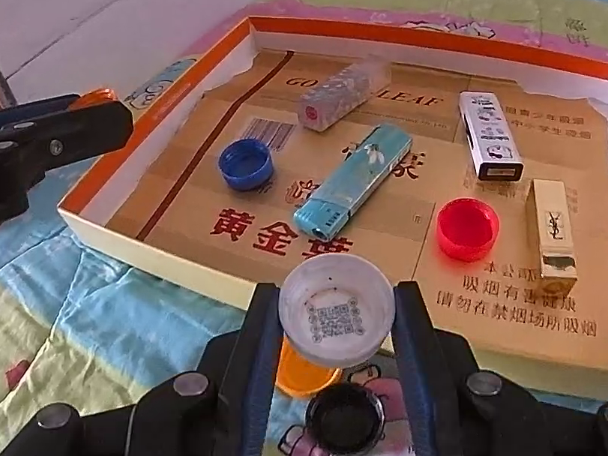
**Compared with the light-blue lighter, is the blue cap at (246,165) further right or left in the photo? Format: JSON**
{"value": "left"}

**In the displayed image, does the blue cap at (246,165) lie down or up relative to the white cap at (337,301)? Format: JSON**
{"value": "up"}

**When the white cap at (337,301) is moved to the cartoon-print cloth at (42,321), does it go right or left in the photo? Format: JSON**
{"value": "left"}

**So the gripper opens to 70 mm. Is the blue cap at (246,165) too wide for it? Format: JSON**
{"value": false}

